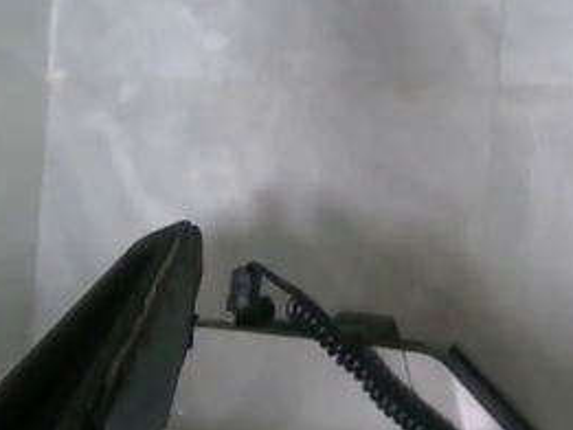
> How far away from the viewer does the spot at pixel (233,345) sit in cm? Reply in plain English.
The picture puts the spot at pixel (233,345) at a depth of 57.1 cm.
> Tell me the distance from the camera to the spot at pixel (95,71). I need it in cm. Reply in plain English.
The spot at pixel (95,71) has a depth from the camera of 95.3 cm.
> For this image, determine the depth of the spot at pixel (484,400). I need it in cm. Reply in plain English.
Relative to the camera, the spot at pixel (484,400) sits at a depth of 48.9 cm.
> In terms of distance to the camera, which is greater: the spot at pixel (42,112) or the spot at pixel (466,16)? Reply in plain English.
Comparing the spot at pixel (466,16) and the spot at pixel (42,112), the more distant object is the spot at pixel (42,112).
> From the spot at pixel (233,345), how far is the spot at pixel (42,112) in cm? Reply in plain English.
The direct distance between the spot at pixel (233,345) and the spot at pixel (42,112) works out to 50.6 cm.
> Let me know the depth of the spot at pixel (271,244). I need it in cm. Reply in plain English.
The z-distance from the camera to the spot at pixel (271,244) is 85.4 cm.
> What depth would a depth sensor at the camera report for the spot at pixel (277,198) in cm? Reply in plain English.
The range from the camera to the spot at pixel (277,198) is 85.3 cm.
